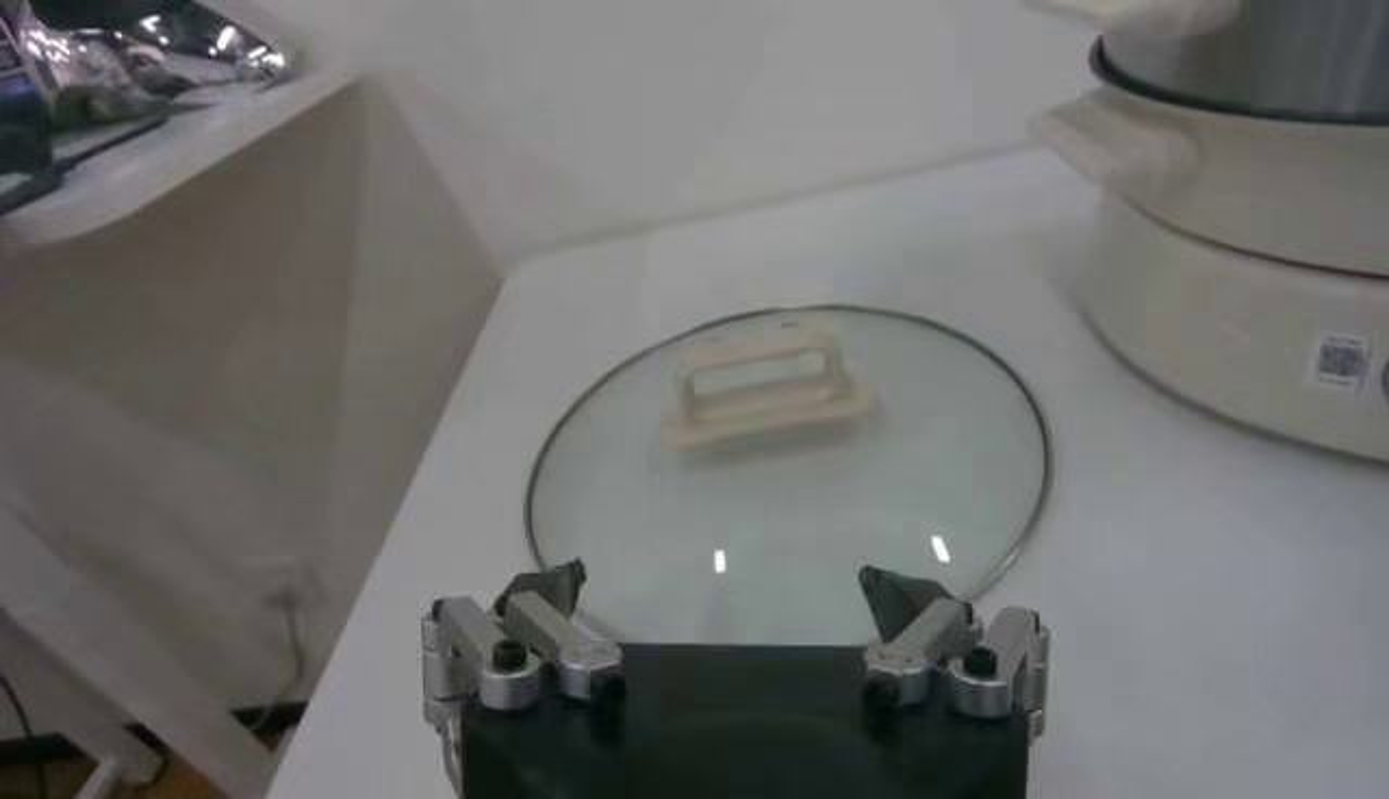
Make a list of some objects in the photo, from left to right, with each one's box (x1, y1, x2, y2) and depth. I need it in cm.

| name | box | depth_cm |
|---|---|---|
| glass pot lid | [525, 306, 1050, 645] | 38.3 |
| cream electric cooker | [1033, 0, 1389, 460] | 29.6 |

